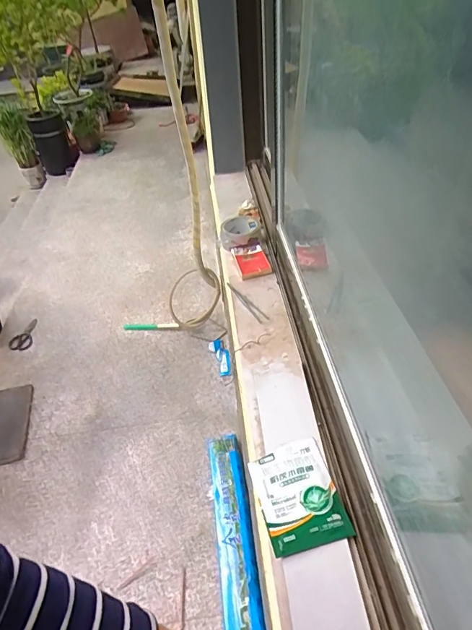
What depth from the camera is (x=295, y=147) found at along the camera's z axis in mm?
1510

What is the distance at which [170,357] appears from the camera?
6.063 feet

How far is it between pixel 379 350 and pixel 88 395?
1293 millimetres

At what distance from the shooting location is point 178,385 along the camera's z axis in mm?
1722

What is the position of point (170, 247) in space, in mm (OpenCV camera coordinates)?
(-364, -376, 2417)

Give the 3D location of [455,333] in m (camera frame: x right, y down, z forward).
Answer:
(1.086, 0.091, 2.142)

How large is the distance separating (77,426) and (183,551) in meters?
0.632

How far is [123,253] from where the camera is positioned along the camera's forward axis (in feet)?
8.064

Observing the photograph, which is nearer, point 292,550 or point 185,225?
point 292,550

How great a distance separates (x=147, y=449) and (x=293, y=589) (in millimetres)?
1121

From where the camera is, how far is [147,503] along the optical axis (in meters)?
1.381

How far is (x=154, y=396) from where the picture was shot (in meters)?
1.697

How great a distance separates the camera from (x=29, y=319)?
2.065 m

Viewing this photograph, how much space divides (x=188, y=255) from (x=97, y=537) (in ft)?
4.920

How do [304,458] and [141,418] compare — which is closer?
[304,458]

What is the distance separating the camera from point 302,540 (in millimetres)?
509

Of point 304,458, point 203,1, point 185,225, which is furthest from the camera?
point 185,225

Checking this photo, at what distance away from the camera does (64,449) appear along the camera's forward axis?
1.562 m

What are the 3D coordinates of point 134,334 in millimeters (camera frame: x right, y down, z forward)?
(-452, 85, 1933)

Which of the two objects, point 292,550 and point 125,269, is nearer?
point 292,550

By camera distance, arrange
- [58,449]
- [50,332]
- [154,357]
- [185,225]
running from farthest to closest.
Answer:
1. [185,225]
2. [50,332]
3. [154,357]
4. [58,449]

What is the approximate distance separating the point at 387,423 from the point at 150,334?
1445 millimetres

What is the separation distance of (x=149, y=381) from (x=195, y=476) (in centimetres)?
46.9
